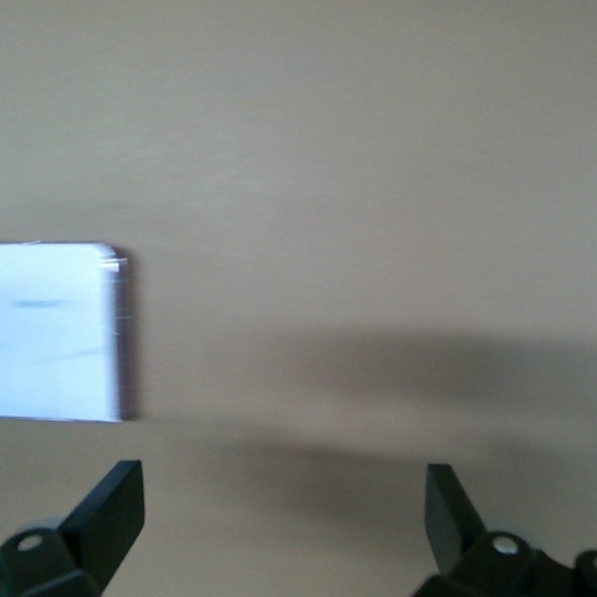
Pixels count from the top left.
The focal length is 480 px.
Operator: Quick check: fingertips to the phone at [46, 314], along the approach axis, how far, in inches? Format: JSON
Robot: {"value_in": 2.7}
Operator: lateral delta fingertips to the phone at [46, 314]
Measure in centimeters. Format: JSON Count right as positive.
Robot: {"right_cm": -11.8}
